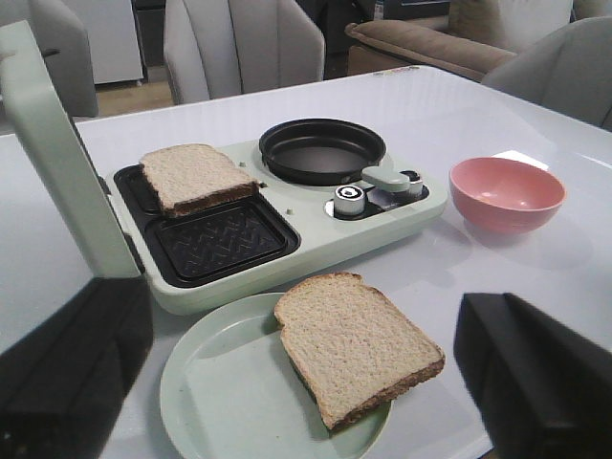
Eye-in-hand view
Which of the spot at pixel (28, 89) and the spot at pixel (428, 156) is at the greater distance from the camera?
the spot at pixel (428, 156)
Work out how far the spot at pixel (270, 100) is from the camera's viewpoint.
approx. 95.7 cm
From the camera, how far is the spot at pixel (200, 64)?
approx. 135.2 cm
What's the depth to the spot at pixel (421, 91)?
approx. 102.8 cm
